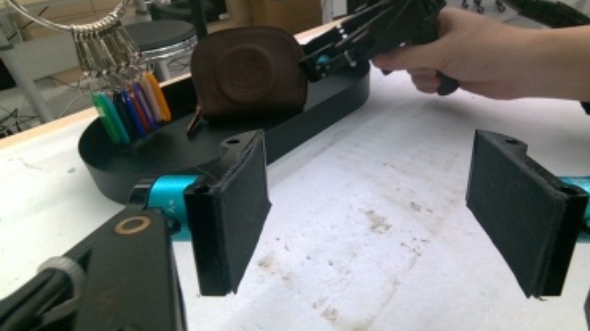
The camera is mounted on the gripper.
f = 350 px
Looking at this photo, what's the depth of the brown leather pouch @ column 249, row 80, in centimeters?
32.0 centimeters.

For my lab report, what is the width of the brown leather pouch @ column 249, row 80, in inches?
3.8 inches.

